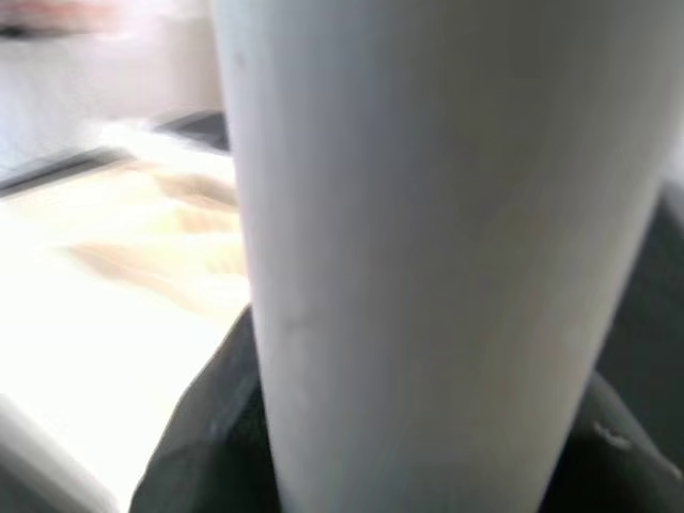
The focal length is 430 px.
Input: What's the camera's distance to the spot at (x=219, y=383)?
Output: ~2.4 in
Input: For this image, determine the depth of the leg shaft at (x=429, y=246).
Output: ~1.7 in
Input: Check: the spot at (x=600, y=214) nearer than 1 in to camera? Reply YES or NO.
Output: NO
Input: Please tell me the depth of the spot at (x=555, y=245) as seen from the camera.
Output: ~1.8 in
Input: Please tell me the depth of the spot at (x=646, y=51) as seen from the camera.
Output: ~1.5 in
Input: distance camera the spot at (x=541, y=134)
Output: ~1.5 in
